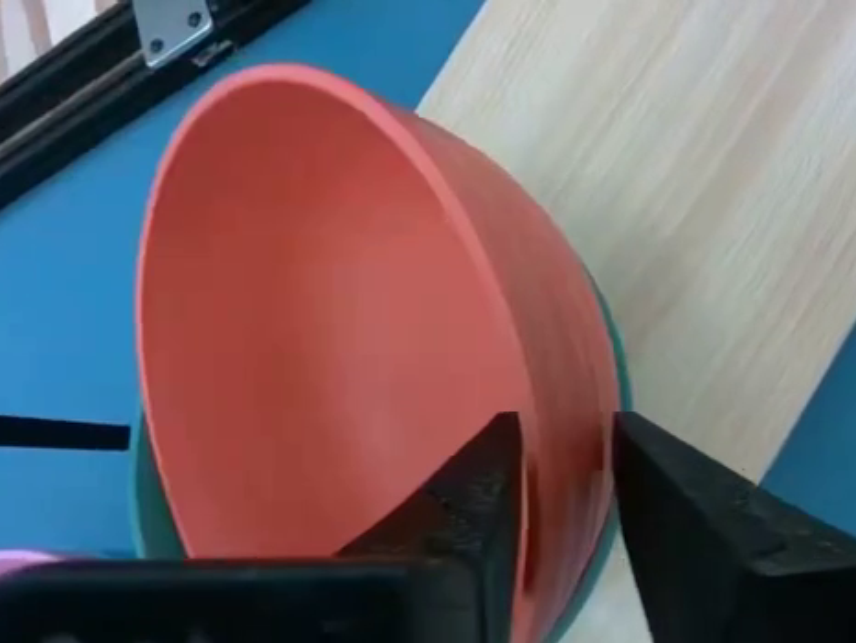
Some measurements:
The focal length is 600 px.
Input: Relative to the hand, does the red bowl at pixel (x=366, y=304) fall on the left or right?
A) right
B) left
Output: B
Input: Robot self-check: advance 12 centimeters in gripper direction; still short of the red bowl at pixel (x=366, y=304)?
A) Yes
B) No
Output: B
